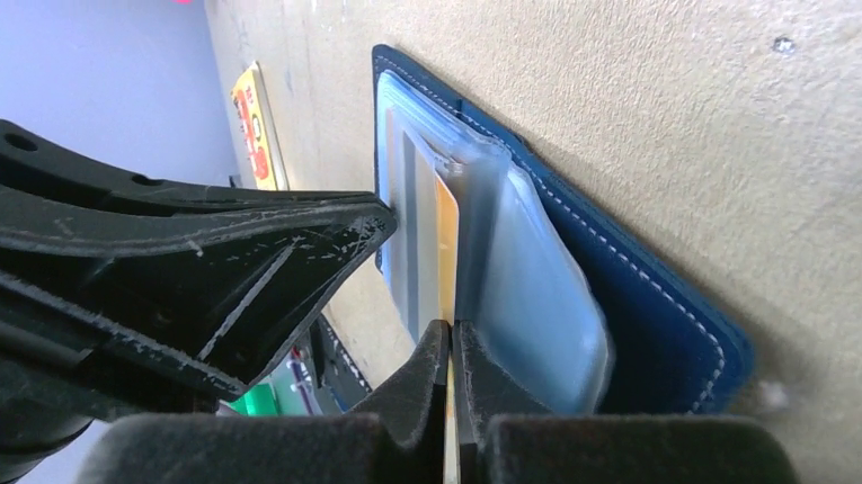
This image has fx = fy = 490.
Is the wallet seen at (681, 349) positioned less than 18 centimetres from the arm's fingertips? Yes or no?

Yes.

